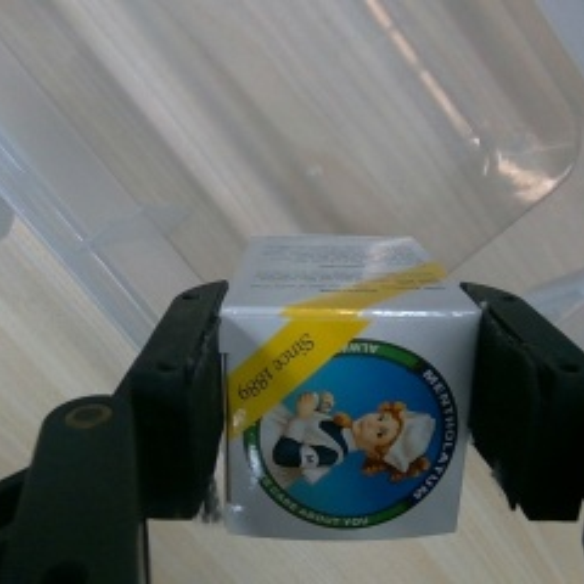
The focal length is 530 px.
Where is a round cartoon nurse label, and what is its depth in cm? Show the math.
Position in the image: (351, 444)
Edge pixels: (285, 507), (440, 374)
Apparent size = √((440 - 285)² + (507 - 374)²) = 204 px
Actual size ≈ 3.4 cm
Depth = focal length · actual size / apparent size = 530 · 3.4 / 204 = 8.8 cm
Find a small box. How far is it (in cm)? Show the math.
Position in the image: (351, 322)
Edge pixels: (225, 388), (470, 388)
Apparent size = 470 - 225 = 245 px
Actual size ≈ 4.1 cm
Depth = focal length · actual size / apparent size = 530 · 4.1 / 245 = 8.9 cm
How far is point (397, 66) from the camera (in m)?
0.225
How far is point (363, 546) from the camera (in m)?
0.256
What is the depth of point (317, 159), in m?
0.227
